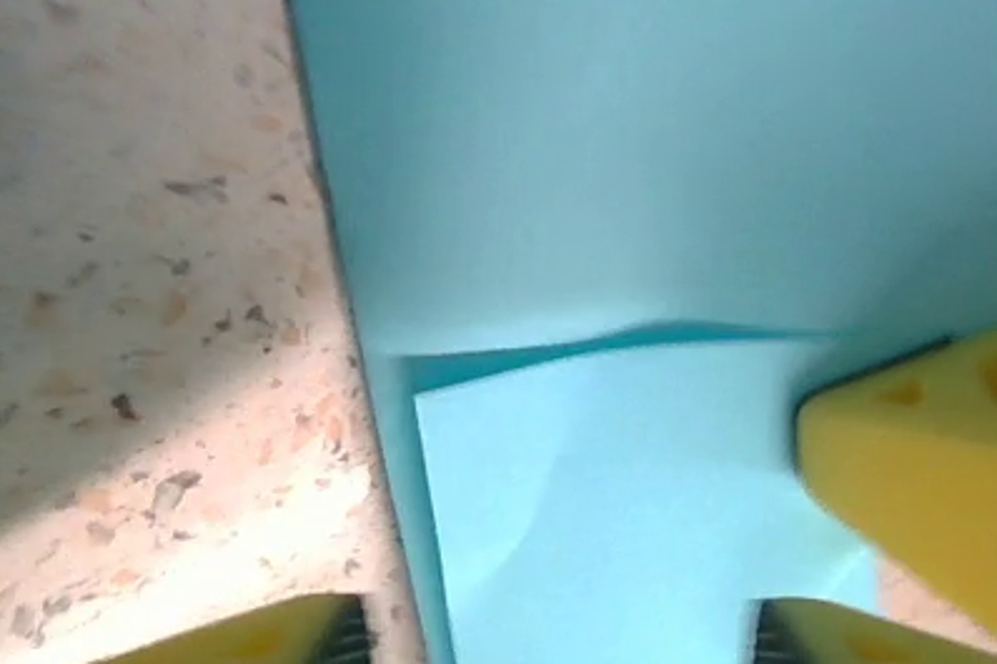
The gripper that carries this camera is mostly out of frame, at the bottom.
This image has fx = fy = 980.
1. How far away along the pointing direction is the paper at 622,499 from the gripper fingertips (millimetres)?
42 millimetres
